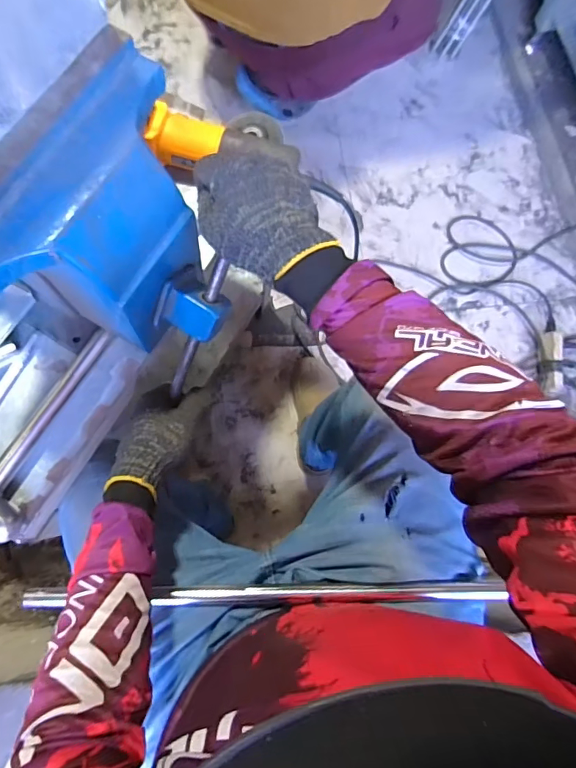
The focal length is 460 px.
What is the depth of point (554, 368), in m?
1.02
